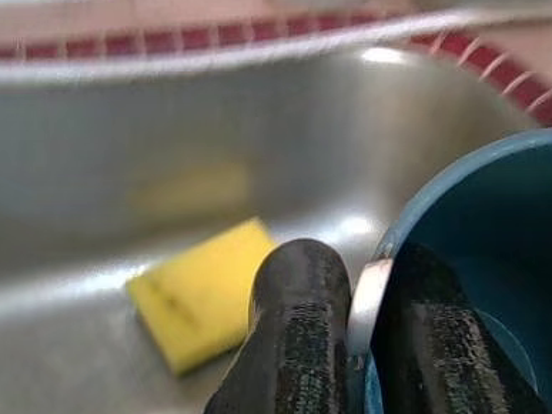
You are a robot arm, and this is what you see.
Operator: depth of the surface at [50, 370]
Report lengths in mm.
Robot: 335 millimeters.
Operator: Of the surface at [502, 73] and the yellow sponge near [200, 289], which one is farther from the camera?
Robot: The yellow sponge near [200, 289].
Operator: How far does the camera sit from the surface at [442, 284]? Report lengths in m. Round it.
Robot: 0.07 meters.
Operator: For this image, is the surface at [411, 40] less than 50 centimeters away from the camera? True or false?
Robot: True.
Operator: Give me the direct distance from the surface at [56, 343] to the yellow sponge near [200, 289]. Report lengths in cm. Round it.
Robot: 9 centimeters.
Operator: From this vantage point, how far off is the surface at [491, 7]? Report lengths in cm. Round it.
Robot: 31 centimeters.
